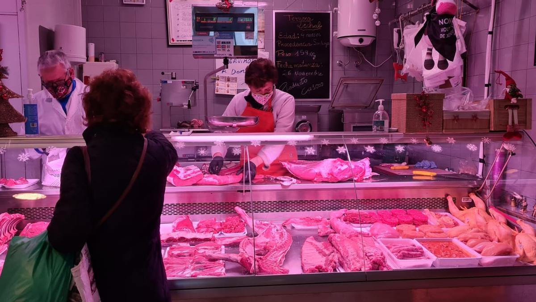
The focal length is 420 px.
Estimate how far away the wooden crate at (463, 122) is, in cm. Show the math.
Opposite edges: (442, 121), (489, 121)
True span ≈ 33.2 cm
Apparent span = 489 - 442 = 47 px
Depth = focal length × true span / apparent span = 420 × 33.2 / 47 = 296.7 cm
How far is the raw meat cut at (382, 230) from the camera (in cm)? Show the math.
Opposite edges: (369, 231), (397, 231)
True span ≈ 19.0 cm
Apparent span = 397 - 369 = 28 px
Depth = focal length × true span / apparent span = 420 × 19.0 / 28 = 285.0 cm
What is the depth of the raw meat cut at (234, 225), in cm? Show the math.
Opposite edges: (220, 224), (245, 224)
True span ≈ 17.6 cm
Apparent span = 245 - 220 = 25 px
Depth = focal length × true span / apparent span = 420 × 17.6 / 25 = 295.7 cm
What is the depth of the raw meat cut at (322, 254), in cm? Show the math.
Opposite edges: (300, 255), (337, 255)
True span ≈ 22.8 cm
Apparent span = 337 - 300 = 37 px
Depth = focal length × true span / apparent span = 420 × 22.8 / 37 = 258.8 cm
